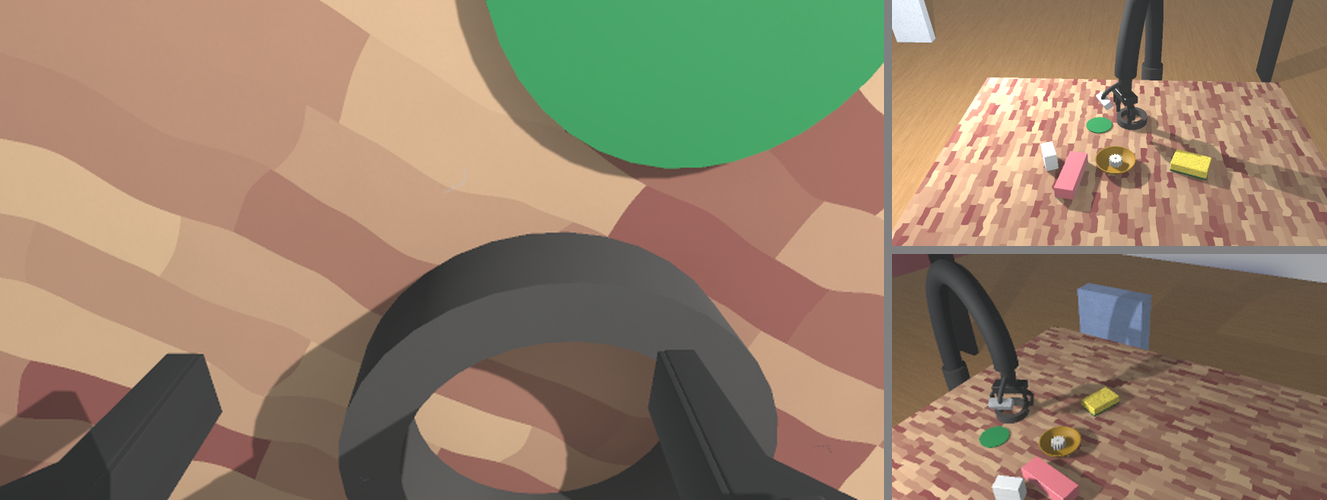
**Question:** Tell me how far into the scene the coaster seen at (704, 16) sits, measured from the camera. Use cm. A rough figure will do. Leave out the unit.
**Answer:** 10

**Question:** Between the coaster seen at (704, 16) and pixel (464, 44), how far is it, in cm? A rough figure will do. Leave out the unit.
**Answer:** 5

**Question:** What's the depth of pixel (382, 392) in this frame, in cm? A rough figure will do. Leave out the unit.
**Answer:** 12

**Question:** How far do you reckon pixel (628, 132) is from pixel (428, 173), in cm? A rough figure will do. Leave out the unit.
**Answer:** 4

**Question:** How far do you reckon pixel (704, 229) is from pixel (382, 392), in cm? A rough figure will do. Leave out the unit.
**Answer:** 8

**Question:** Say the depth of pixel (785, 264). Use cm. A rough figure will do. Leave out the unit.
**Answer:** 12

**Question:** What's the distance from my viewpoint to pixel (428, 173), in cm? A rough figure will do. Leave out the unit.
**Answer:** 12

